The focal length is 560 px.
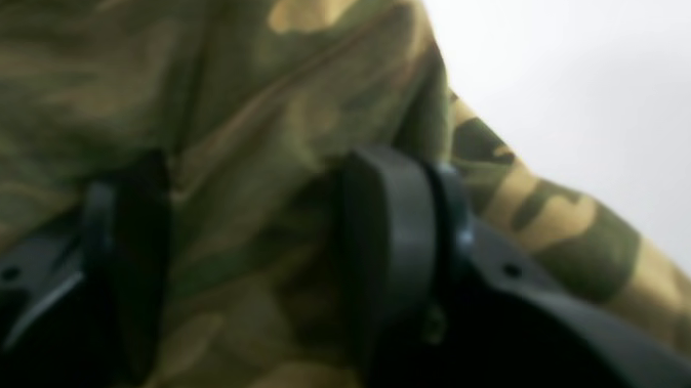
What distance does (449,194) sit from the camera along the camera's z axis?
88 millimetres

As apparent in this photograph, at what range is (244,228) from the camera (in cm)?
10.5

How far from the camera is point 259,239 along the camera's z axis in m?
0.106

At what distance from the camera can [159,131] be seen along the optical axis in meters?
0.111

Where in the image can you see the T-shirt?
[13, 102]

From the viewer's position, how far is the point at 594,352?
66 mm

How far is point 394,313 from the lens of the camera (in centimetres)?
8.4
